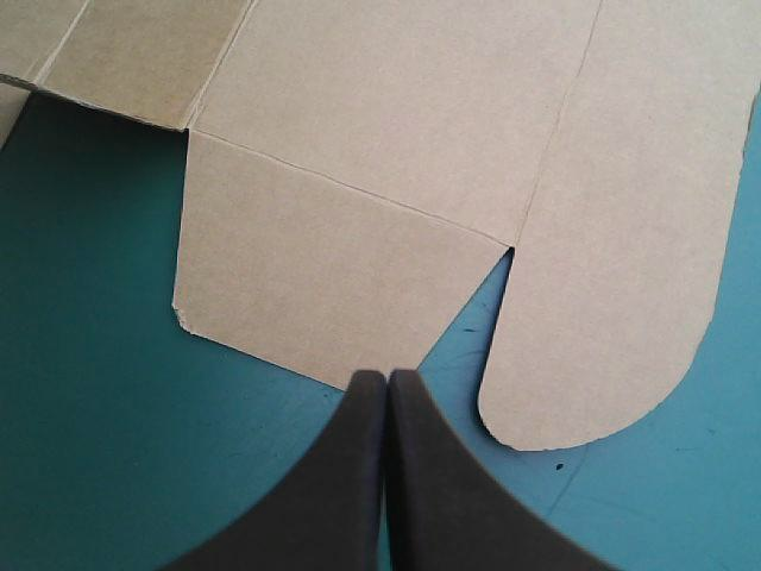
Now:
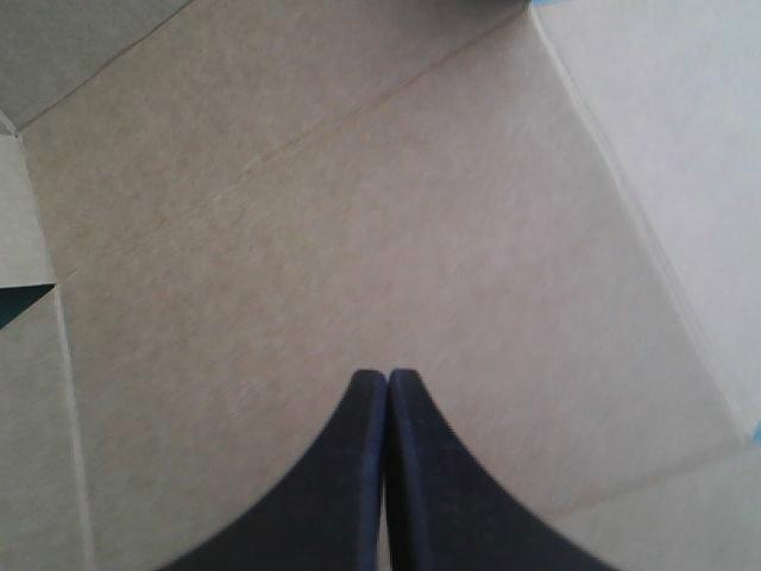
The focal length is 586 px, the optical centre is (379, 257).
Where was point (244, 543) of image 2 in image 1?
on the gripper
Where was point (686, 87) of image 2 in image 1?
out of view
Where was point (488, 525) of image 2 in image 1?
on the gripper
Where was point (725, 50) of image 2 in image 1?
out of view
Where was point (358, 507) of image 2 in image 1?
on the gripper
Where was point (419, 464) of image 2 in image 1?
on the gripper
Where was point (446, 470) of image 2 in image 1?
on the gripper
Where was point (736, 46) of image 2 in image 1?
out of view
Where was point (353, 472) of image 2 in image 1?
on the gripper
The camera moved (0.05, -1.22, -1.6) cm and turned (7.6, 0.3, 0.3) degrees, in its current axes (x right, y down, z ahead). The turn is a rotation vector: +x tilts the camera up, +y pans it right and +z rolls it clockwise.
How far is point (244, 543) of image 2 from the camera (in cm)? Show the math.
Match in image 1: it moves with the camera, so can't triangulate
Depth by eye ≈ 6.3 cm
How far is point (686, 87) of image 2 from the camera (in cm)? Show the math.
Match in image 1: out of view, so can't triangulate
Depth by eye ≈ 37.7 cm
